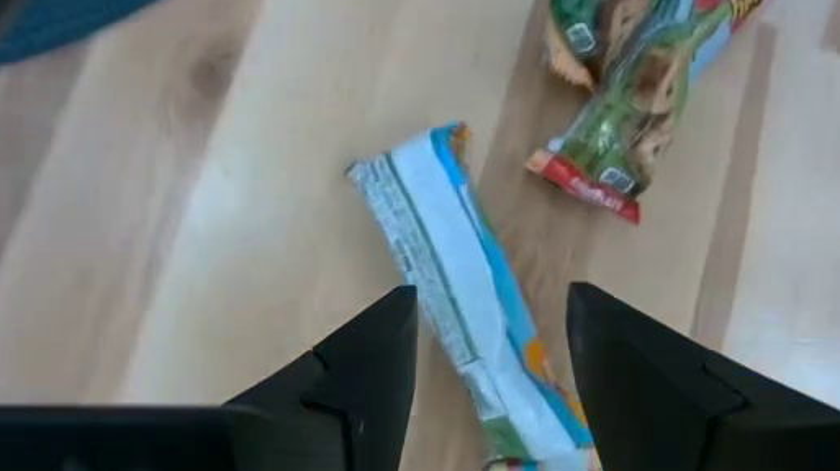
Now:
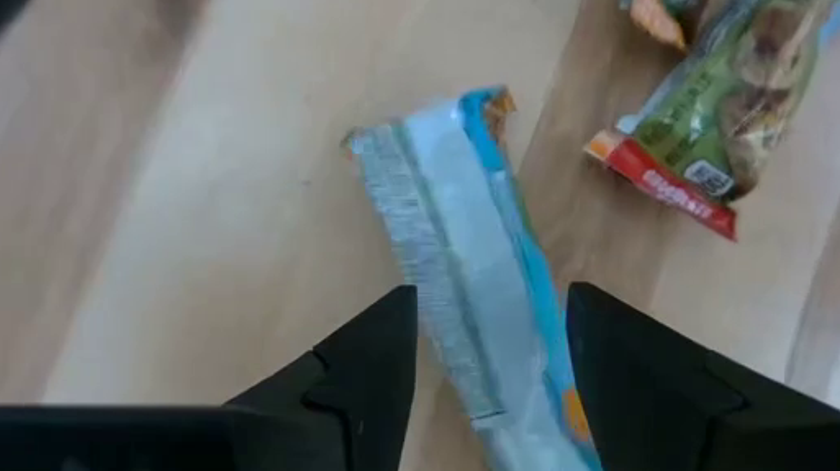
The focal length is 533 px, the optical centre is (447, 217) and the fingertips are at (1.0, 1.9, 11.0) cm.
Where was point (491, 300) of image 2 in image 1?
[464, 279]
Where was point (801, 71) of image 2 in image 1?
[676, 99]
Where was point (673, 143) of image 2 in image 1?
[588, 156]
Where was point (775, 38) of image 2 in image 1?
[653, 77]
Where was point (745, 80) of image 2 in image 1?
[635, 108]
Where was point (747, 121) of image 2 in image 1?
[640, 137]
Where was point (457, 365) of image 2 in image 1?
[443, 327]
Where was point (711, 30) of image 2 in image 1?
[612, 72]
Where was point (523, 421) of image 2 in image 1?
[494, 363]
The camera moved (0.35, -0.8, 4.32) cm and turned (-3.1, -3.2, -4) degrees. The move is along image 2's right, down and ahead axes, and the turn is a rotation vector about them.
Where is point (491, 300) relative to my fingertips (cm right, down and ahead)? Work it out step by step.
Match in image 1: (464, 279)
Lens distortion: small
With the camera's turn undone = (464, 279) rotated by (3.1, 3.2, 4) degrees = (490, 252)
Shift in y = 252 - 300 = -48 px
Pixels from centre = 252 - 217 = 35 px
Depth = (focal length × move down - pixels from centre × move ahead) / shift = (533 × (-0.8) - 35 × 4.32) / (-48) = (-426.4 - 151.2) / (-48) = -577.6 / (-48) = 12.0 cm
Right of the camera = (x - centre x) × depth / focal length = (491 - 447) × 12.0 / 533 = 1.0 cm
Down from the camera = (y - centre y) × depth / focal length = (300 - 217) × 12.0 / 533 = 1.9 cm
Offset = (right, down, depth) - fingertips = (1.0, 1.9, 12.0) - (1.0, 1.9, 11.0) = (0.0, 0.0, 1.0) cm
Would closing now pinch that exact spot? maybe
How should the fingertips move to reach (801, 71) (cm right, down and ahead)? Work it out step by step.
Match in image 1: (676, 99)
Lens distortion: small
With the camera's turn undone = (676, 99) rotated by (3.1, 3.2, 4) degrees = (725, 83)
Shift in x = 725 - 801 = -76 px
Pixels from centre = 725 - 447 = 278 px
Depth = (focal length × move right - pixels from centre × move ahead) / shift = (533 × 0.35 - 278 × 4.32) / (-76) = (186.55 - 1200.96) / (-76) = -1014.41 / (-76) = 13.3 cm
Right of the camera ≈ 9.0 cm
Down from the camera ≈ -3.7 cm
Offset = (right, down, depth) - fingertips = (9.0, -3.7, 13.3) - (1.0, 1.9, 11.0) = (8.0, -5.6, 2.3) cm
Would closing now pinch that exact spot? no
